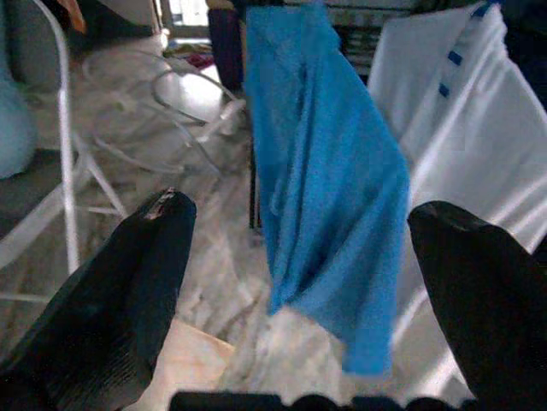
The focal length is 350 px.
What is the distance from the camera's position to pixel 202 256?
3.443ft

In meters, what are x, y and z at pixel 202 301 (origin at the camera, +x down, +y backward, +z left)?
(0.276, -0.935, 0.190)

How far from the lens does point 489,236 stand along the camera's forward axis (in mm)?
74

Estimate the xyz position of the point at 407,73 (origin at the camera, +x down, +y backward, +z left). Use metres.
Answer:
(-0.173, -0.474, -0.184)

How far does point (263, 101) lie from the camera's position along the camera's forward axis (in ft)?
1.630

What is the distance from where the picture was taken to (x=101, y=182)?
82.6 cm

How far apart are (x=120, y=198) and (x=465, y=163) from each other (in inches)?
43.87

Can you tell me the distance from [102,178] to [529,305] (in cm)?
89.7

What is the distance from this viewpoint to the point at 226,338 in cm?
86.1

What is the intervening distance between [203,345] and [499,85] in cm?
79.2

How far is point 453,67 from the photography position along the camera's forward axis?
1.383ft

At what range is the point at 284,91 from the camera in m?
0.454

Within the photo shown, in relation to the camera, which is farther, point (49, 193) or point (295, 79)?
point (49, 193)

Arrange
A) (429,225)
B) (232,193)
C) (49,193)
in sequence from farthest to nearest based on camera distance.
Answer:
(232,193) → (49,193) → (429,225)

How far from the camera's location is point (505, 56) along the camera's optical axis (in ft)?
1.290

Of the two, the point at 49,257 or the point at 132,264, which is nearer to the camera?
the point at 132,264

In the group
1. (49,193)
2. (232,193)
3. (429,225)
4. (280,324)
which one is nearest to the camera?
(429,225)

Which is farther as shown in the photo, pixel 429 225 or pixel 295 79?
pixel 295 79

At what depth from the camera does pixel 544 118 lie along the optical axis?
374 mm

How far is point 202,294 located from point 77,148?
0.484 meters

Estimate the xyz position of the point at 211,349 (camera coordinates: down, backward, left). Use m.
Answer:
(0.365, -0.841, 0.151)

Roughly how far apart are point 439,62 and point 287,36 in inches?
7.73

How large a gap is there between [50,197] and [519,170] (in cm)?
77.5
